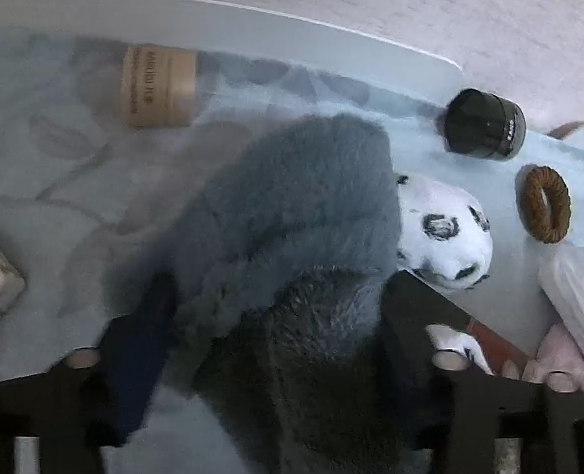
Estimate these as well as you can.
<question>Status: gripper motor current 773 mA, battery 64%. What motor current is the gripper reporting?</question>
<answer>773 mA</answer>
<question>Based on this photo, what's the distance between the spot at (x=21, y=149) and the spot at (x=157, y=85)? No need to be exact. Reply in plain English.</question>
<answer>Straight-line distance, the spot at (x=21, y=149) to the spot at (x=157, y=85): 9 cm.</answer>
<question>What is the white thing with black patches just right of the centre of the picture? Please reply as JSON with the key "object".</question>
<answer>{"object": "panda plush toy"}</answer>
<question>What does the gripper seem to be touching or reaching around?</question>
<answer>A fuzzy grey cloth</answer>
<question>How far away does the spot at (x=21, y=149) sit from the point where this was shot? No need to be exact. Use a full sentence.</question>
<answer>Relative to the camera, the spot at (x=21, y=149) sits at a depth of 17 cm.</answer>
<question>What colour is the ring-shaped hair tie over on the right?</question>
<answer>The hair tie is brown.</answer>
